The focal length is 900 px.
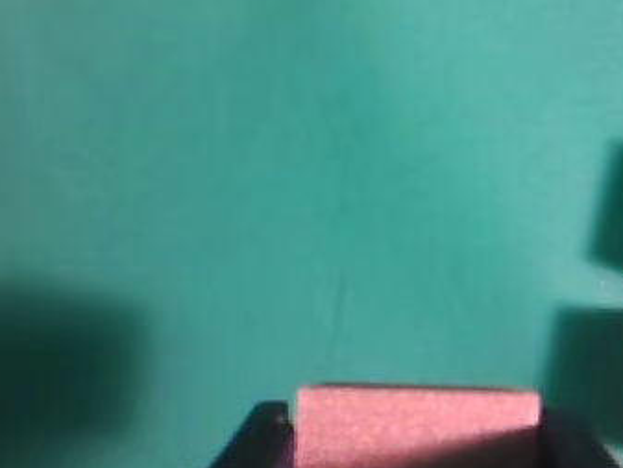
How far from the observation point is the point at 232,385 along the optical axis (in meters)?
0.238

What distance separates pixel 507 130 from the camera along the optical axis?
0.750 feet

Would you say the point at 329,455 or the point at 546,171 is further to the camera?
the point at 546,171

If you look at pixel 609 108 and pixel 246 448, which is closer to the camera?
pixel 246 448

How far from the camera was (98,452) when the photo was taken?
24.3 cm

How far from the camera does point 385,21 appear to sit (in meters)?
0.237

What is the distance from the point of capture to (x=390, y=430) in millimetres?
118

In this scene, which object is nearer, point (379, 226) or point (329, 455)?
point (329, 455)

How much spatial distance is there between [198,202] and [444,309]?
0.070 metres

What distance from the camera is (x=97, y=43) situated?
251 millimetres

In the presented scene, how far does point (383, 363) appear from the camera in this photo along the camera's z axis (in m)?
0.231

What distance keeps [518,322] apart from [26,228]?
131 millimetres

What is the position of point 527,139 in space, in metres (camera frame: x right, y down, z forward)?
(0.055, -0.024, 0.228)

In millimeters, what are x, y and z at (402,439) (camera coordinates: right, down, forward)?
(12, 26, 117)

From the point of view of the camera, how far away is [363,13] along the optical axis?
0.238m

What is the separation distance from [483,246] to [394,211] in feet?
0.080

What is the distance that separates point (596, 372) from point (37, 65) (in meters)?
0.167

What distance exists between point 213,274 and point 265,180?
0.028m

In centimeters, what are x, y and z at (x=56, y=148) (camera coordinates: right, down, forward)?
(-6.7, -2.3, 25.1)

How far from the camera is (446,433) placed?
117mm

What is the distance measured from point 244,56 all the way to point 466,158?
2.56 inches
